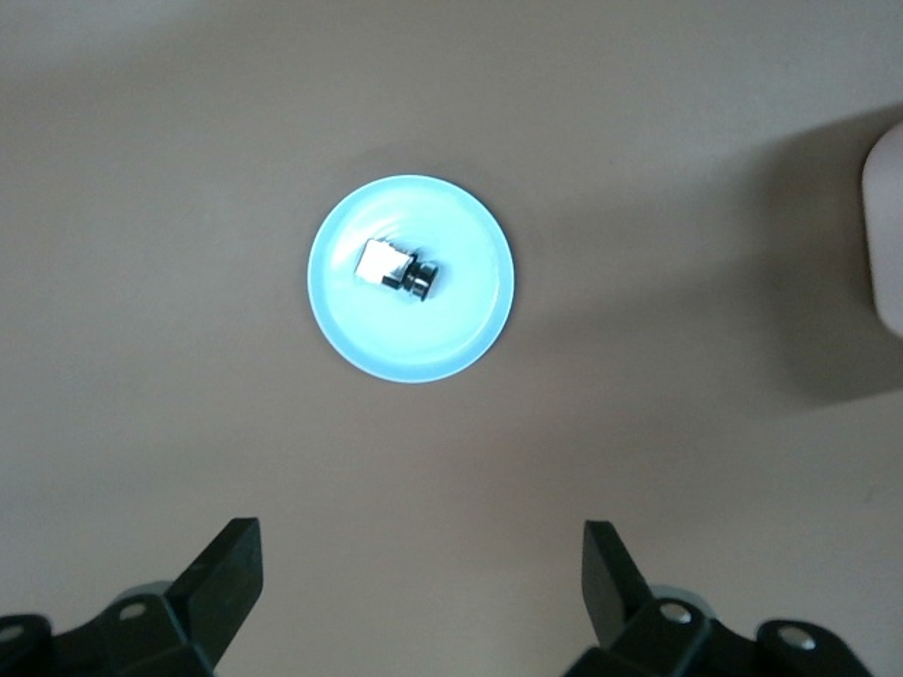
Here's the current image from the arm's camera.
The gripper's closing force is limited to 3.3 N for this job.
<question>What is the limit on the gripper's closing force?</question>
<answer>3.3 N</answer>
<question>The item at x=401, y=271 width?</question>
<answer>Around 33 millimetres</answer>
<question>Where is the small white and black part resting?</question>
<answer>It is resting on the round blue plate.</answer>
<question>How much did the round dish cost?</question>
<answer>The photo can't show what the dish cost, so I can't tell.</answer>
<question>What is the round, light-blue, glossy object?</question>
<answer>It looks like a shallow plate or dish.</answer>
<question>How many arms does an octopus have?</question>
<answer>Eight arms</answer>
